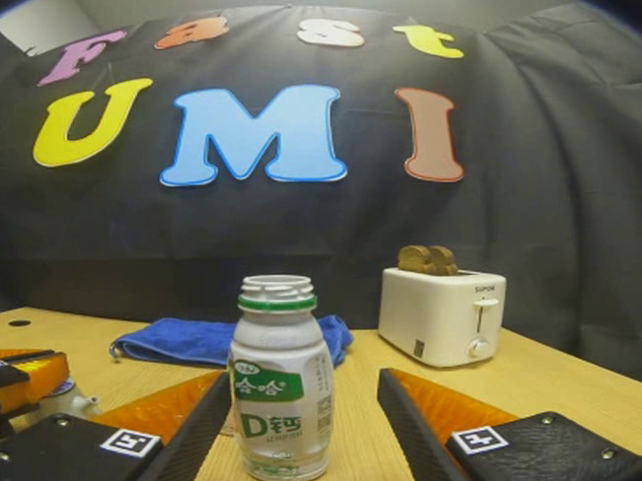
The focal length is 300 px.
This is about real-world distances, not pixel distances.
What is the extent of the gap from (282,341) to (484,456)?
113 mm

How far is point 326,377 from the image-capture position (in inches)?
5.85

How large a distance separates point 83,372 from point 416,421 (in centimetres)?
40.4

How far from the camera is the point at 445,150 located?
584 mm

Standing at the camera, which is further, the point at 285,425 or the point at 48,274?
the point at 48,274

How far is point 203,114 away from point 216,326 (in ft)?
1.60

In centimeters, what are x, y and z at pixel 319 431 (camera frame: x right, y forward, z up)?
(0.3, 14.2, -12.7)

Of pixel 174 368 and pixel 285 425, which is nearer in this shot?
pixel 285 425

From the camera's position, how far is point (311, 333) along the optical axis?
0.15 metres

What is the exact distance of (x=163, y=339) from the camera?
0.36 metres

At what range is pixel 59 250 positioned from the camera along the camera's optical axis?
52.0 centimetres

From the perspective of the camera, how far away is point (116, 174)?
53.2cm

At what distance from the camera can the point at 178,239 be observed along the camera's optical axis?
548 mm

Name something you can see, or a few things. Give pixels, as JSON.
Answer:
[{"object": "white teapot", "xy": [63, 401]}, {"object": "white water bottle", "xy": [281, 381]}]

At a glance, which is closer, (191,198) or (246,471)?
(246,471)

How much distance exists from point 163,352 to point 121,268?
1.013ft

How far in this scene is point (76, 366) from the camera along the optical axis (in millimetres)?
265

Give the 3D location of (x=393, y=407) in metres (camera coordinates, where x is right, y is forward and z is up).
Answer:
(0.036, 0.110, -0.082)
